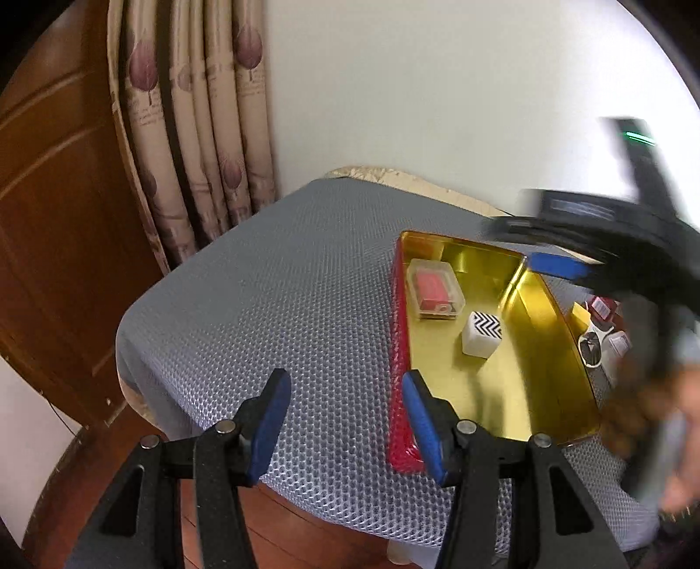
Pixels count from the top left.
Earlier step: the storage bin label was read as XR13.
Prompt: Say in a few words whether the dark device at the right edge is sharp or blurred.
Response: Blurred.

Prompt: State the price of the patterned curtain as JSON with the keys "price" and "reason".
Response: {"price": null, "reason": "The price can't be told from the photo."}

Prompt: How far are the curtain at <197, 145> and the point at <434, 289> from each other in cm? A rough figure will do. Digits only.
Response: 61

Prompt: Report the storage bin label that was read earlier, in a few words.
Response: XR13

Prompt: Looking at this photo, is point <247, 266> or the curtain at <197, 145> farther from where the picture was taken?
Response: curtain at <197, 145>

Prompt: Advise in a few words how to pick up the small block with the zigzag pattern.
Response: Grip opposite sides gently, lift straight up.

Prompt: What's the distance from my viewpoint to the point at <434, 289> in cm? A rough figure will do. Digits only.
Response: 26

